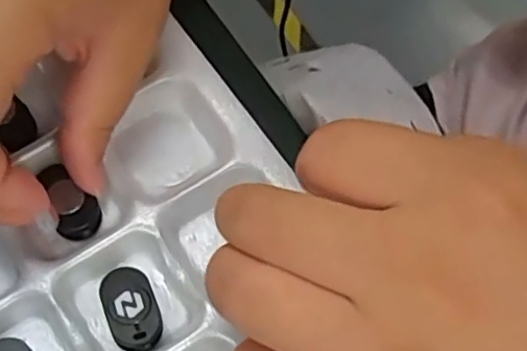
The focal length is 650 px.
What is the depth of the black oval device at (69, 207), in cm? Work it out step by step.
Opposite edges: (58, 163), (86, 240)
True size: about 2.9 cm
Apparent size = sqrt((86 - 58)^2 + (240 - 163)^2) = 82 px
Distance from the camera = focal length * true size / apparent size = 650 * 2.9 / 82 = 23.0 cm
